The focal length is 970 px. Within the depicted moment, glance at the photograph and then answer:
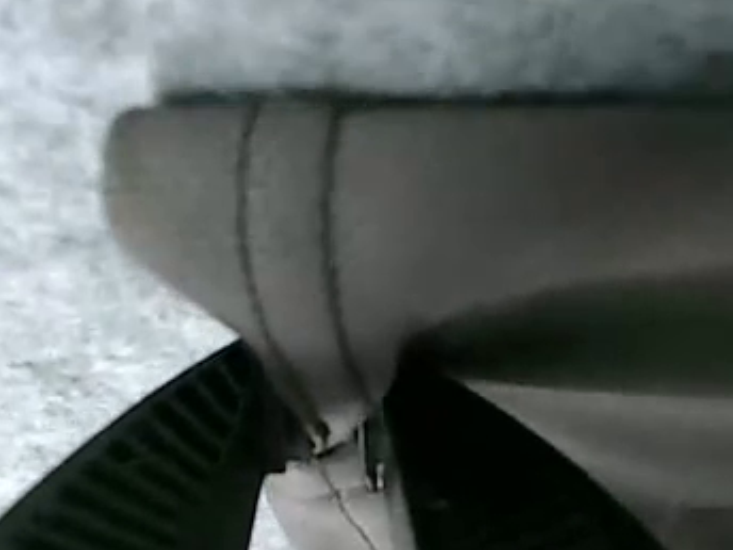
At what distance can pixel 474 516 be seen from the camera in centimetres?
9.5

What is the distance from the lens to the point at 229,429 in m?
0.110

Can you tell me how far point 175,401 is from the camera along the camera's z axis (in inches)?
4.40

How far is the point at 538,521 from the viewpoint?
0.311 ft

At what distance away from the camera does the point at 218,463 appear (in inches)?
4.07

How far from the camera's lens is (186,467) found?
103 mm

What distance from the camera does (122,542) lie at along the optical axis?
93 millimetres

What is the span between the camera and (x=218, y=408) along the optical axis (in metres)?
0.112

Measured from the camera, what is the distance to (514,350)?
0.126 meters
